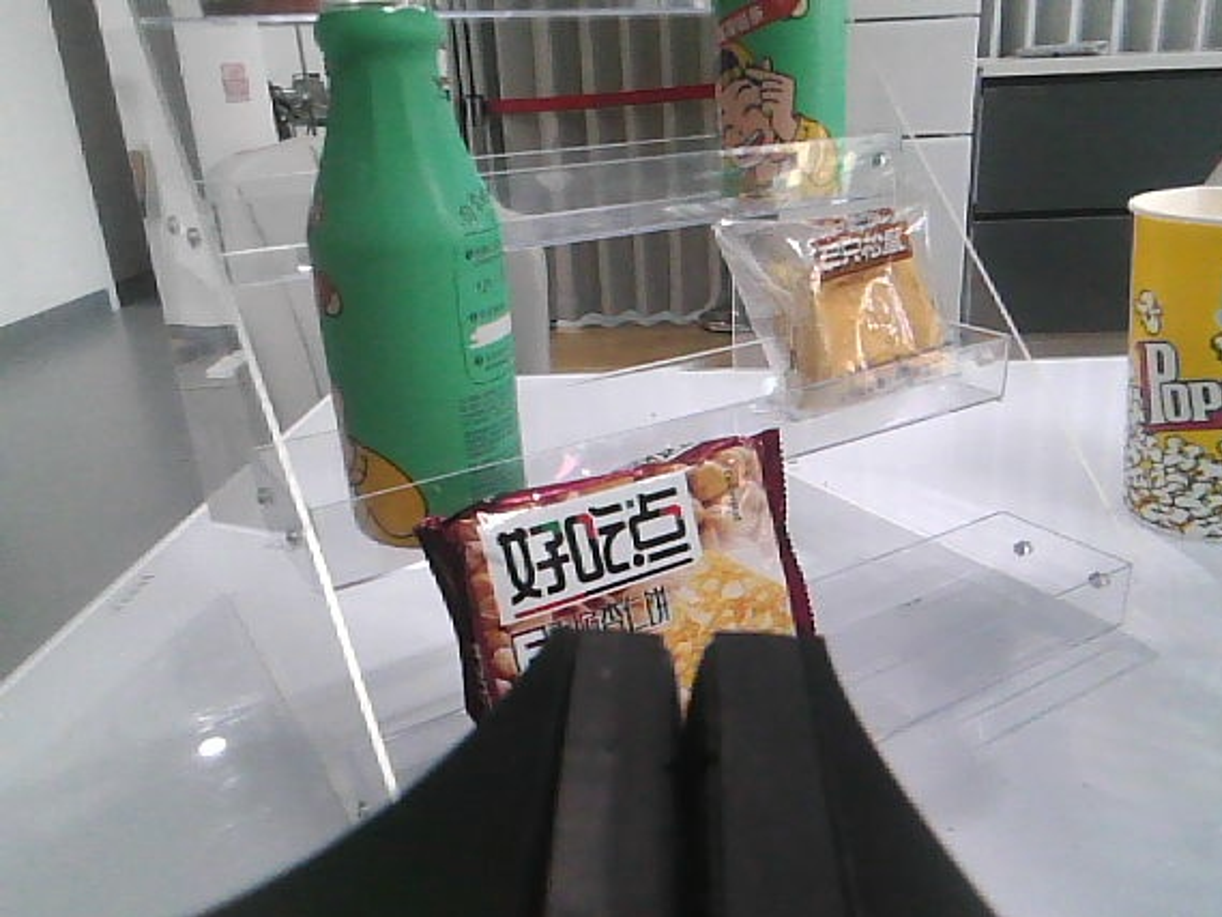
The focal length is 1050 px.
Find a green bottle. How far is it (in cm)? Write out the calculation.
Location: (409, 280)
Edges: (315, 283), (506, 257)
Size in the image = √((506 - 315)² + (283 - 257)²) = 193 px
True size ≈ 6.5 cm
Depth = focal length × true size / size in the image = 1050 × 6.5 / 193 = 35.4 cm
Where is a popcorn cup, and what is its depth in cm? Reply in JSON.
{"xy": [1214, 355], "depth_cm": 53.9}
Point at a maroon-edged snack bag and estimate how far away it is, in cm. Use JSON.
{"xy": [623, 572], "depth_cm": 36.6}
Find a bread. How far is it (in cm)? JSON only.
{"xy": [849, 301], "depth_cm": 47.9}
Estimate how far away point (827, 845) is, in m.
0.08
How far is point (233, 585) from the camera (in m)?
0.59
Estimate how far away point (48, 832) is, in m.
0.40
